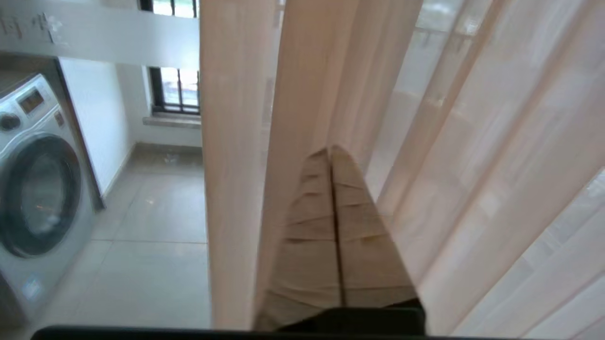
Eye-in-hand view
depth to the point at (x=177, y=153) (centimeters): 187.0
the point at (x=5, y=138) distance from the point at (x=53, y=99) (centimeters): 24.3
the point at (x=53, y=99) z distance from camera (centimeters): 109.0
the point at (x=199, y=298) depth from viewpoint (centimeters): 129.1
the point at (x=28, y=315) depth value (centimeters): 111.2
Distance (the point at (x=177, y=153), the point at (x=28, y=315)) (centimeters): 102.1
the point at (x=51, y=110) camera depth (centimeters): 108.5
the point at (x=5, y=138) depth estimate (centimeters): 90.9
